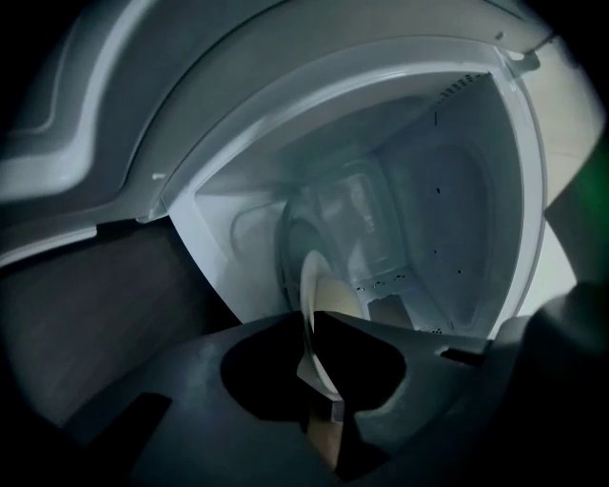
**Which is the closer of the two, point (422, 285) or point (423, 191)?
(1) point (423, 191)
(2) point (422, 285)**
(1)

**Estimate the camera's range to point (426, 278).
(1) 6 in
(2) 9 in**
(2)

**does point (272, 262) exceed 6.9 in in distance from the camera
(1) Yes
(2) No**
(2)

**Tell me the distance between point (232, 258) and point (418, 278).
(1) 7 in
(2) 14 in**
(2)

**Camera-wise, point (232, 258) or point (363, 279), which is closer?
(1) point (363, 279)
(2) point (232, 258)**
(2)

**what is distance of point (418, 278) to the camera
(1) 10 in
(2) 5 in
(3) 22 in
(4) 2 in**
(1)

